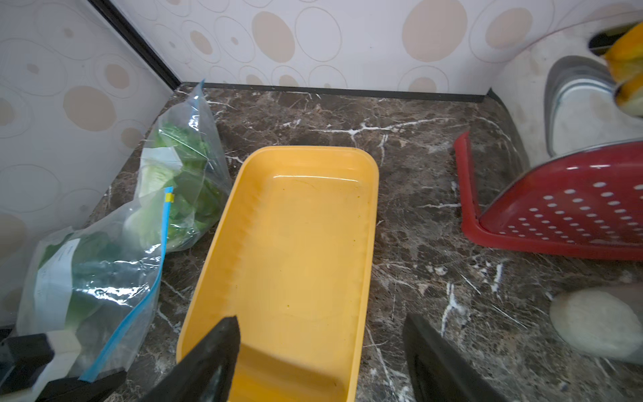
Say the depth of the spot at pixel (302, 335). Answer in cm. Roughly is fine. Depth: 34 cm.
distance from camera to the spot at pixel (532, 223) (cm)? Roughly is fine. That's 25 cm.
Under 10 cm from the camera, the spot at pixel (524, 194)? no
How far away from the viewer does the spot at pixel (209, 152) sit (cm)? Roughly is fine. About 46 cm from the camera.
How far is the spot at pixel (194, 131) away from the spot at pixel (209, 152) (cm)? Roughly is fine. Approximately 4 cm.
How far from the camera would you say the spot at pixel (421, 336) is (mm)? Looks like 81 mm.
